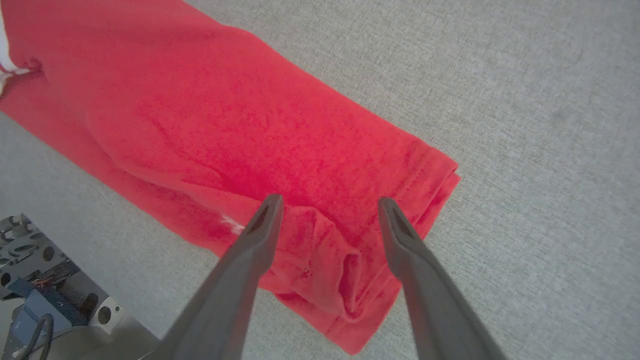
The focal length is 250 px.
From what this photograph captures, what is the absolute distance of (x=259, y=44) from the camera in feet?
0.489

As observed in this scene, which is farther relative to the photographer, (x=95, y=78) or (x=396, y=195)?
(x=95, y=78)

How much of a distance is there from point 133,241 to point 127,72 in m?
0.113

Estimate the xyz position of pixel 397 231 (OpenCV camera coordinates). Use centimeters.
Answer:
(2.6, 1.8, 8.4)

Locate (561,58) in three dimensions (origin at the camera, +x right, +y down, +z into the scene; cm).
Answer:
(14.3, -7.1, 14.0)

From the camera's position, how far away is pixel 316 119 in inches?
5.50

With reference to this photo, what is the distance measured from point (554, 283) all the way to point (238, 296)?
0.513ft

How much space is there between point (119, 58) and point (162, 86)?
0.137 ft

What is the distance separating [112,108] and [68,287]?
458mm

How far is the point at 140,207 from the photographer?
15.6cm

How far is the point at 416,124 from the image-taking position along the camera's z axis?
0.140 metres

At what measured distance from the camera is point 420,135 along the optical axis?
0.139 meters

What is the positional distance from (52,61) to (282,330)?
24.1 centimetres

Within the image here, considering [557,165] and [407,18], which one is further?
[407,18]

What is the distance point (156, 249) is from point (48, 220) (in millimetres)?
100

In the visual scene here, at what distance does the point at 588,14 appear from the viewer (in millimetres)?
145

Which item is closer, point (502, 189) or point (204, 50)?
point (502, 189)

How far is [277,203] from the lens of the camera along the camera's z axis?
9.8 cm

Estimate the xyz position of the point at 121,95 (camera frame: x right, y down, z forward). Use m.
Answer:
(-0.130, -0.054, 0.156)

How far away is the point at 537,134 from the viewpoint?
0.133m

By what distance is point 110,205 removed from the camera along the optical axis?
0.166 meters
